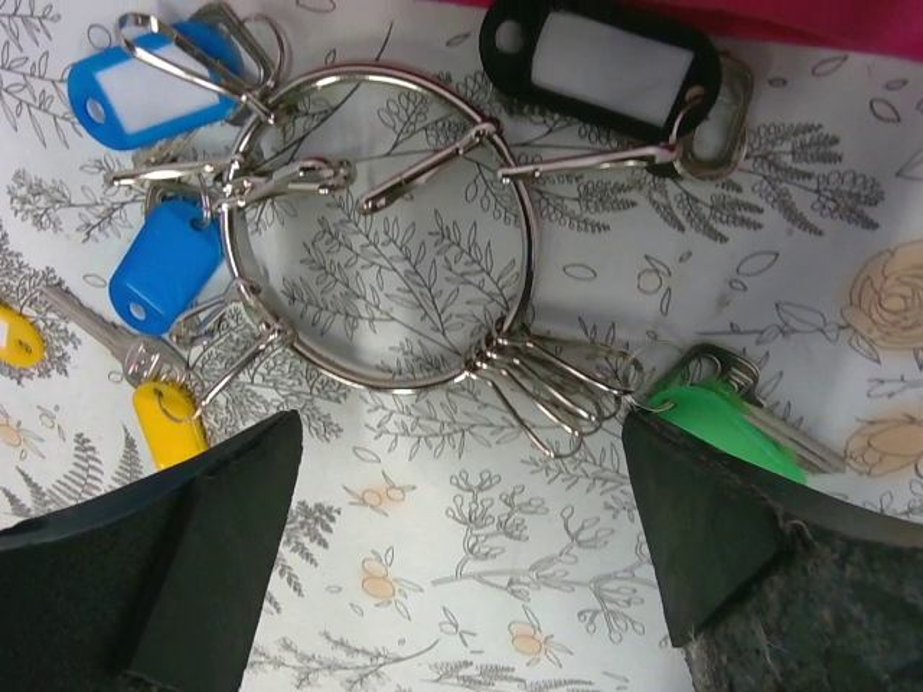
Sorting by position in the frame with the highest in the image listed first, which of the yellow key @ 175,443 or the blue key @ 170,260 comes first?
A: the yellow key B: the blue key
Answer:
B: the blue key
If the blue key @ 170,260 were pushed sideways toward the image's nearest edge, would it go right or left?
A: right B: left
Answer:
B: left
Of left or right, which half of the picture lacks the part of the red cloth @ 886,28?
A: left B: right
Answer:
A: left
